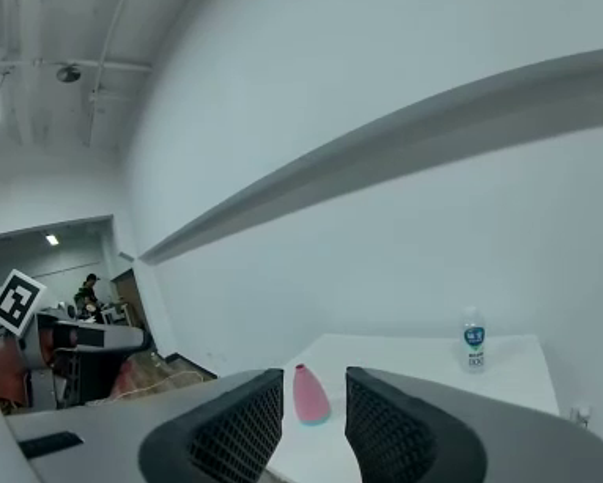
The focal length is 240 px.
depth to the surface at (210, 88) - 1.184 metres
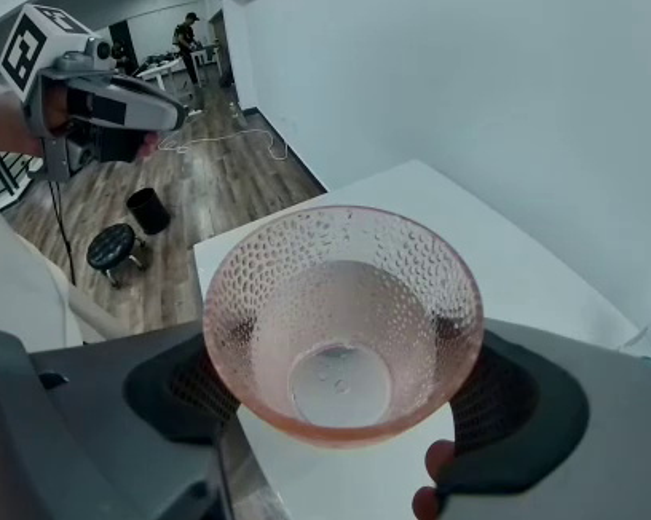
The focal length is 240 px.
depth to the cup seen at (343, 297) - 0.101 metres
